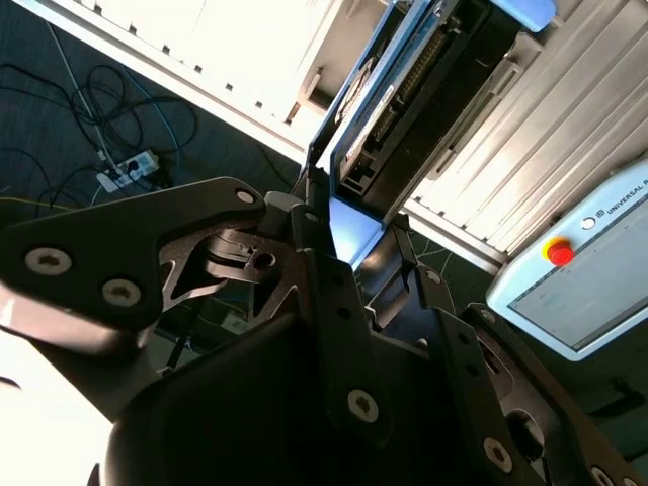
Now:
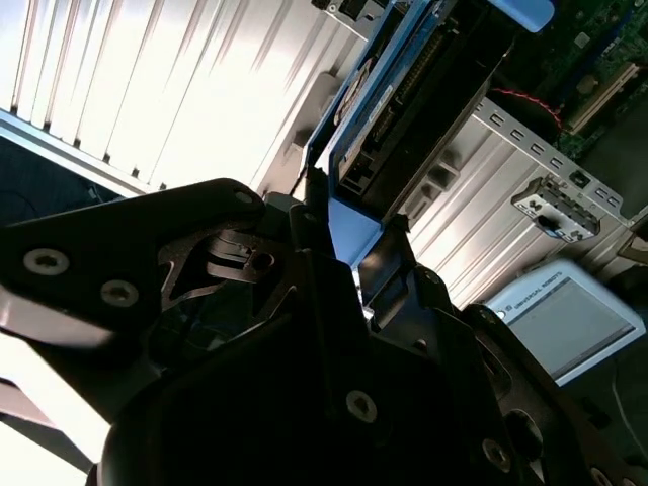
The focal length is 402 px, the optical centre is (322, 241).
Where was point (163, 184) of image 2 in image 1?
[199, 62]
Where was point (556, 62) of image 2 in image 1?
out of view
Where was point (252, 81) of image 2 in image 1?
out of view
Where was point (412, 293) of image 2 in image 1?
on the gripper
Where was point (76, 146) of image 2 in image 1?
[97, 12]
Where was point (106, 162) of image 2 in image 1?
[133, 33]
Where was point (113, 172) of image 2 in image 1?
[143, 49]
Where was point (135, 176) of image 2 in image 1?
[166, 53]
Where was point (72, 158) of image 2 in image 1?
[92, 28]
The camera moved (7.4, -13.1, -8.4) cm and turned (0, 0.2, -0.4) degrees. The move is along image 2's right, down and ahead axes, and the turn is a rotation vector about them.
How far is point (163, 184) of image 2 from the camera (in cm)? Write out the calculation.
Same point in image 1: (199, 62)
Lens distortion: small
With the camera's turn undone = (199, 62) rotated by (0, -0.2, 0.4) degrees = (199, 61)
Parallax in y = 61 - 184 = -123 px
Pixels from centre = 61 - 241 = -180 px
Depth = (focal length * move down - pixels from centre * move ahead) / parallax = (402 * (-13.1) - (-180) * (-8.4)) / (-123) = (-5266.2 - 1512) / (-123) = -6778.2 / (-123) = 55.1 cm
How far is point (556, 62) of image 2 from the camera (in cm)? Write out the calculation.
Same point in image 1: out of view, so can't triangulate
Estimated depth: about 42.6 cm
